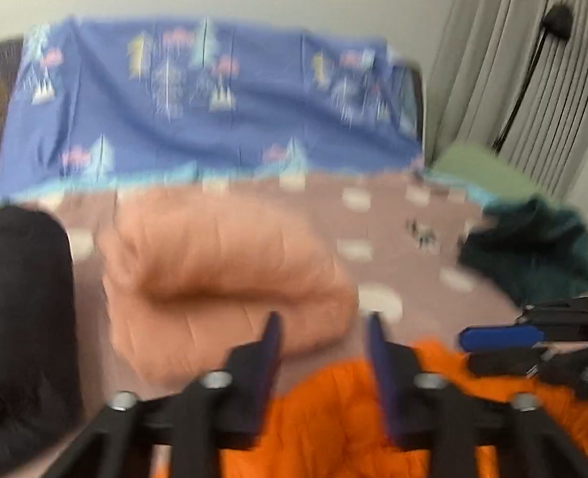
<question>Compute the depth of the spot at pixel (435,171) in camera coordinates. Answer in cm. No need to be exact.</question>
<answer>Roughly 120cm.</answer>
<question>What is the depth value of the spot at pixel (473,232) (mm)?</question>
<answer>564mm.</answer>
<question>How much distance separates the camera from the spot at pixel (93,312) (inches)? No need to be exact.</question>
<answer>I'd estimate 12in.</answer>
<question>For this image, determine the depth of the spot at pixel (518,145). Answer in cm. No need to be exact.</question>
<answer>104cm or so.</answer>
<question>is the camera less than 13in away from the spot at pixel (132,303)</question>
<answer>Yes.</answer>
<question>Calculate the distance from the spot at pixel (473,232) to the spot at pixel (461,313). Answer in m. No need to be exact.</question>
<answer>Straight line: 0.23m.</answer>
